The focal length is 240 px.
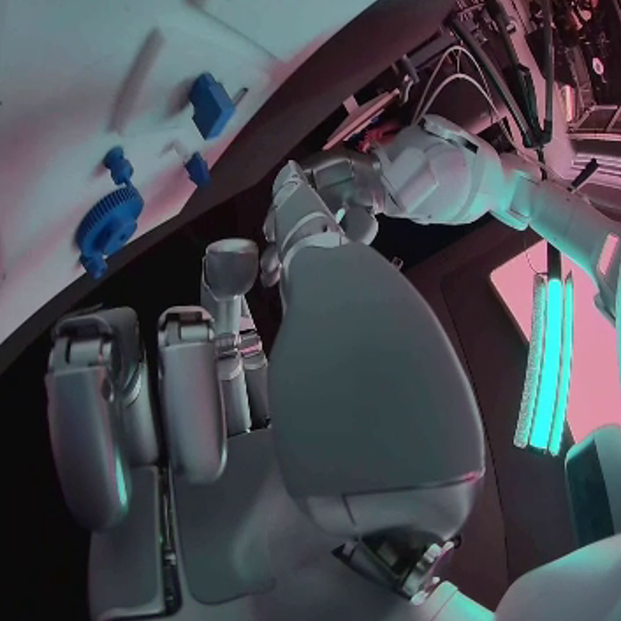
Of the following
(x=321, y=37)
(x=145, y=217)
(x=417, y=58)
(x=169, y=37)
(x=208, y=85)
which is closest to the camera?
(x=169, y=37)

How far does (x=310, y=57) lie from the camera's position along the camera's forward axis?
0.181 metres

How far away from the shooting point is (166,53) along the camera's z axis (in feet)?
0.214

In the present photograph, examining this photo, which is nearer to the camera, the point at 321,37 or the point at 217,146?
the point at 321,37

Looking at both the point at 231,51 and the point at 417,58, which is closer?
the point at 231,51

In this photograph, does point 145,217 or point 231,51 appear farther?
point 145,217

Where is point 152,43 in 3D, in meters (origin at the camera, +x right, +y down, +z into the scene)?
(-0.063, -0.087, 0.058)

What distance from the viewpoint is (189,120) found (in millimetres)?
123

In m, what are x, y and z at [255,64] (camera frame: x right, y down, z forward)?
(-0.035, -0.136, 0.126)

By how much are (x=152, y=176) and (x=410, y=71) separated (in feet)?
4.164

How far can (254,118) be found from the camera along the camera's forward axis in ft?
0.764

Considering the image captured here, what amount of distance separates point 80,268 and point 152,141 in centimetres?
13.1

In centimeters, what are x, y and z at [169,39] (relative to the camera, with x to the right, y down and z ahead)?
(-5.7, -9.0, 6.1)

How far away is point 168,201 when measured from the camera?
0.775ft

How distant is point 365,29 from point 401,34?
159 mm

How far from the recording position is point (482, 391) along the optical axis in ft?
4.839

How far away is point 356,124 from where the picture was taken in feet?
4.652

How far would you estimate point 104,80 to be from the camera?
5.4 centimetres

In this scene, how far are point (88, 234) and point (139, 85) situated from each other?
0.104m

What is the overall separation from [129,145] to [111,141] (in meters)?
0.017

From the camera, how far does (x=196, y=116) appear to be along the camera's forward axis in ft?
0.345

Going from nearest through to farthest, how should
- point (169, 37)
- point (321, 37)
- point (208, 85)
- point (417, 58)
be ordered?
point (169, 37), point (208, 85), point (321, 37), point (417, 58)

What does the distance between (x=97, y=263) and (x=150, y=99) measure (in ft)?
0.448
